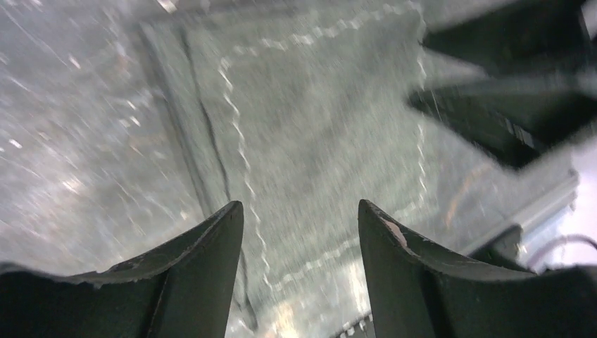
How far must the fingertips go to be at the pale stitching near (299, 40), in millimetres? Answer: ~145 mm
